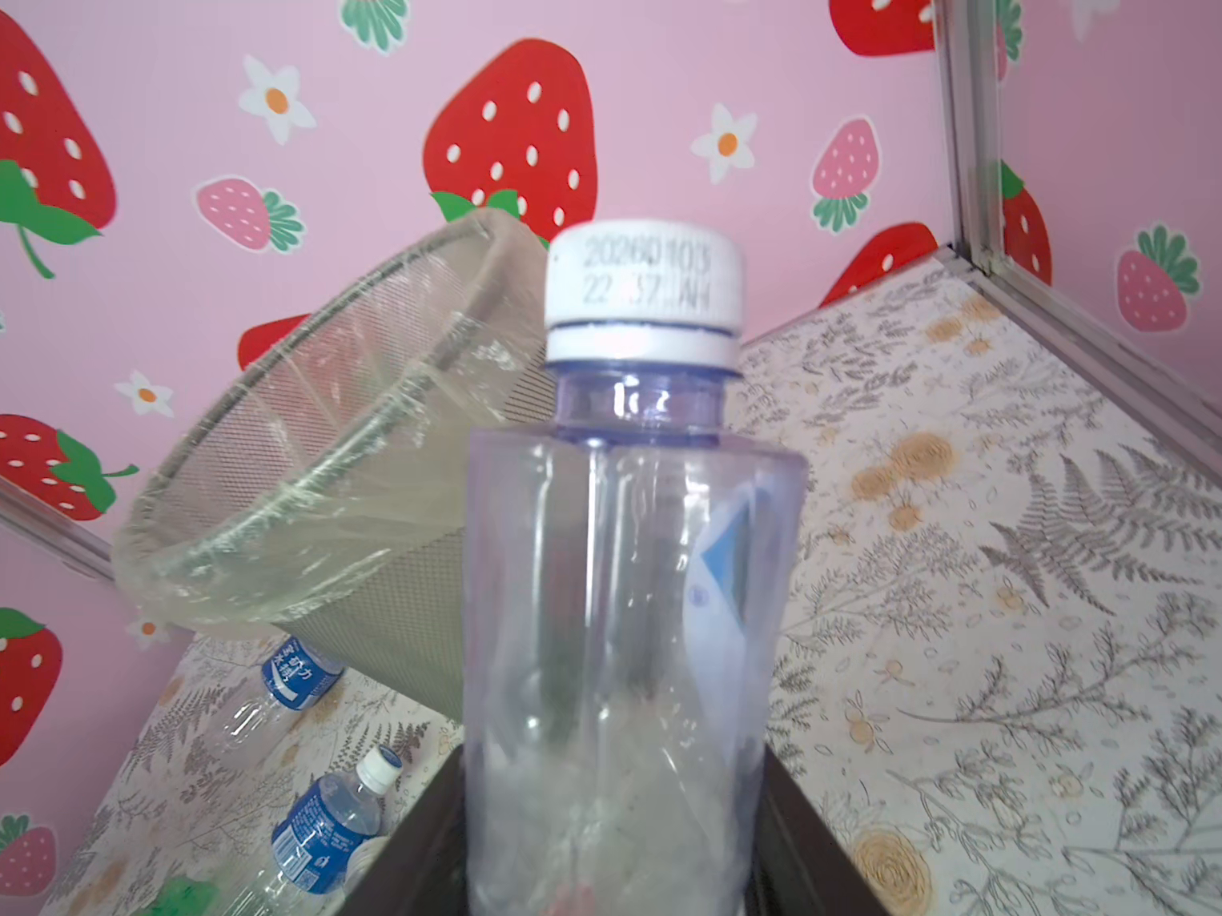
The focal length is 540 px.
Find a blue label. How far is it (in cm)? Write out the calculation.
Location: (297, 678)
Endpoints: (272, 657), (321, 696)
Size in the image = sqrt((321 - 272)**2 + (696 - 657)**2) = 63 px
True size ~ 6.2 cm
Depth = focal length * true size / size in the image = 540 * 6.2 / 63 = 53.1 cm
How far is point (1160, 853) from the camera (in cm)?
23.4
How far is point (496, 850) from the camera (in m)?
0.077
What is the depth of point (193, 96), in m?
0.480
